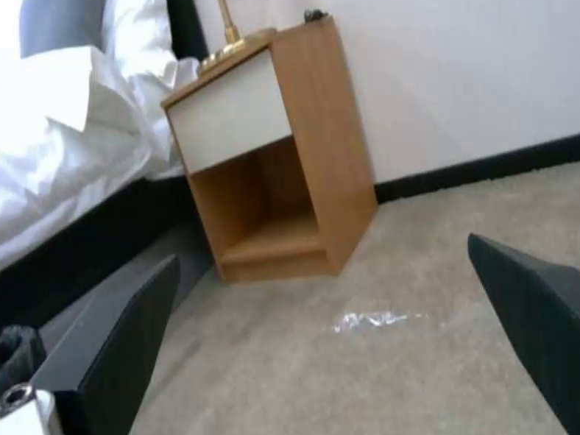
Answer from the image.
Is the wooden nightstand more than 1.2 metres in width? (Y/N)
N

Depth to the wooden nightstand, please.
approximately 0.821 metres

